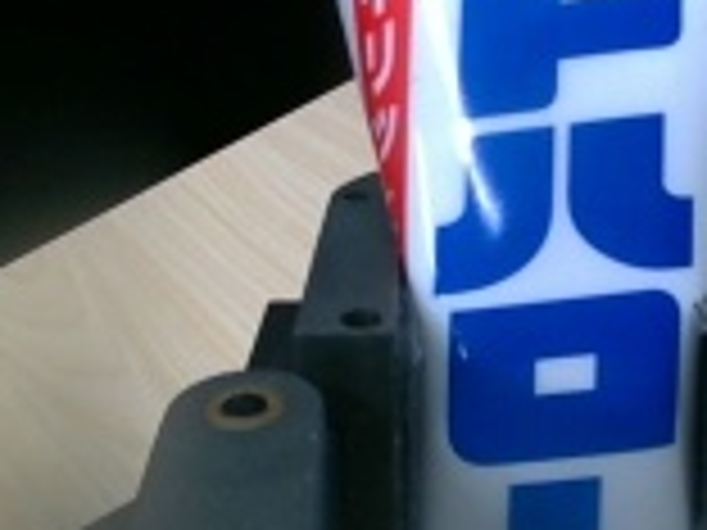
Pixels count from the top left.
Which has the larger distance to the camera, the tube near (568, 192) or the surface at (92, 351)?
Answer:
surface at (92, 351)
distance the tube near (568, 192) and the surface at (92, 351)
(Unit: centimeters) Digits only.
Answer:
35.7
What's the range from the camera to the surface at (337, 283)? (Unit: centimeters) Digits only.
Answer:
8.3
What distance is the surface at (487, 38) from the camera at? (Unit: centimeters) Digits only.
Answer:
7.8
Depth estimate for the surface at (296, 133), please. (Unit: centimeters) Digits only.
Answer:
51.3
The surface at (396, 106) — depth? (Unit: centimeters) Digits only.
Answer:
8.2
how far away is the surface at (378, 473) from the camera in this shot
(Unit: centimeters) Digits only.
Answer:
7.9
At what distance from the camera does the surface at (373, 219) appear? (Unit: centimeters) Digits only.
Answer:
9.3
